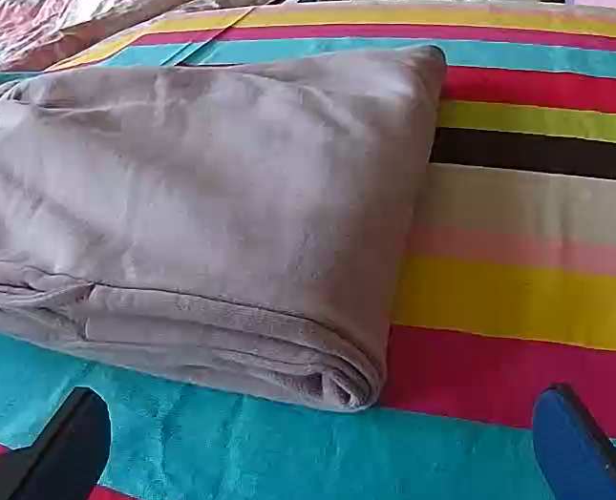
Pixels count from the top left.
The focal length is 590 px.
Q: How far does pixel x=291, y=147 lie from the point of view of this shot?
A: About 0.286 m from the camera.
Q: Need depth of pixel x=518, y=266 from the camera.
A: Depth: 0.266 m.
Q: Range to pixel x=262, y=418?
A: 0.223 m, roughly.
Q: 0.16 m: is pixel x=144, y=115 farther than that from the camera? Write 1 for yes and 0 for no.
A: 1
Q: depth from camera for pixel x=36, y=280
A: Pixel x=36, y=280 sits about 0.236 m away.
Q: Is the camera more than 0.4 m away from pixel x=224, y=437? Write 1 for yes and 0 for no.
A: 0
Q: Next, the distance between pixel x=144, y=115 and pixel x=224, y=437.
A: They're about 0.201 m apart.
